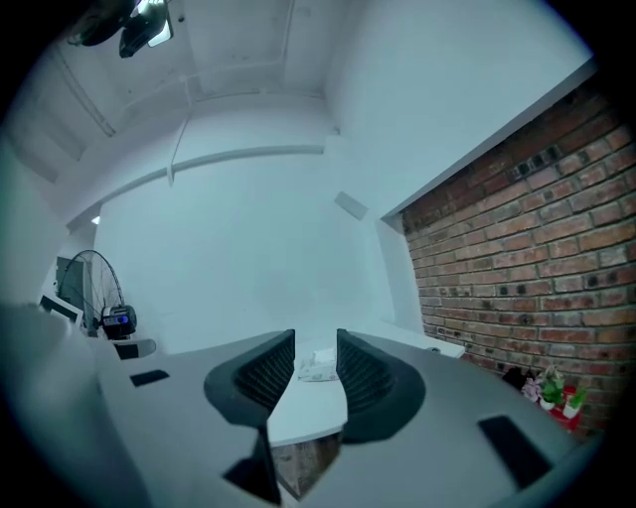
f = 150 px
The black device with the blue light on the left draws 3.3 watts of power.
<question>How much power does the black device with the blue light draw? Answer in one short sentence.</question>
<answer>It draws 3.3 watts of power.</answer>
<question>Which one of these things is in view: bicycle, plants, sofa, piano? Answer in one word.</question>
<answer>Plants</answer>
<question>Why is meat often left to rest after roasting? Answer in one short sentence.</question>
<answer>Resting helps the meat keep its juices when it is cut.</answer>
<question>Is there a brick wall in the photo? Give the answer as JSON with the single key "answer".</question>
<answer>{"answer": "yes"}</answer>
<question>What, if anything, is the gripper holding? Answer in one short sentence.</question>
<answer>The gripper's jaws are open and don't appear to be holding anything.</answer>
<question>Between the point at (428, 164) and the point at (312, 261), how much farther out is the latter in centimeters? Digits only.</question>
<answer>41.6</answer>
